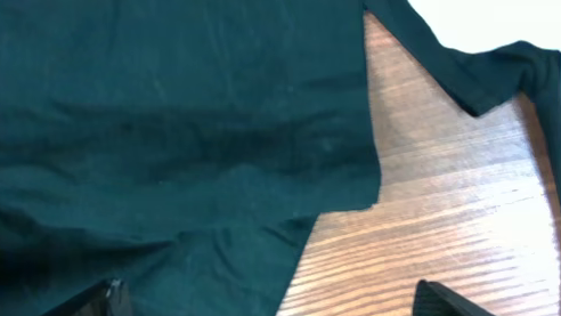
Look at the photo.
How far into the scene is pixel [377, 207], counting from the camera?
26.5 centimeters

Can you tell how far pixel [550, 265] is from the camera?
26.7 centimeters

distance camera pixel [294, 249]
27.7 centimeters

i need the depth for pixel [105, 90]
25.3 centimeters

